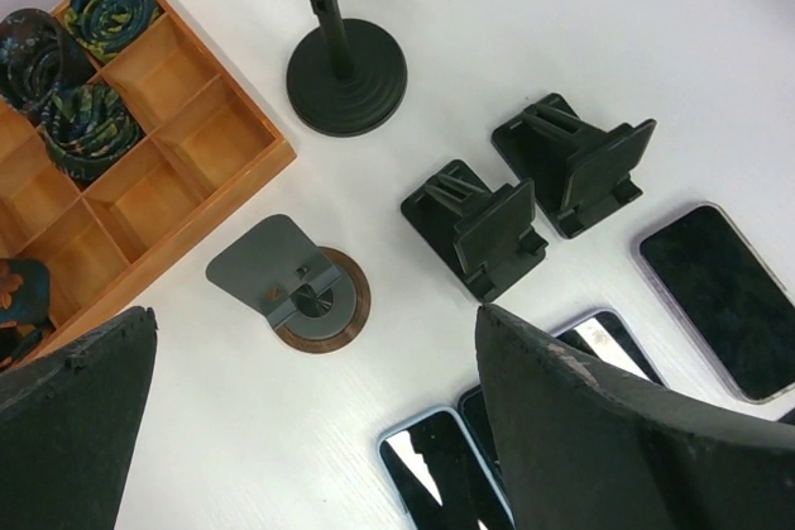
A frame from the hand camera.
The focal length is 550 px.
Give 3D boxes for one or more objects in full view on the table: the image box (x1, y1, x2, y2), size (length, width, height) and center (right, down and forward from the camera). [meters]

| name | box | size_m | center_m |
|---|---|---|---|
| gray metal phone stand | [206, 215, 370, 353] | [0.086, 0.085, 0.140] | [-0.070, 0.022, 0.413] |

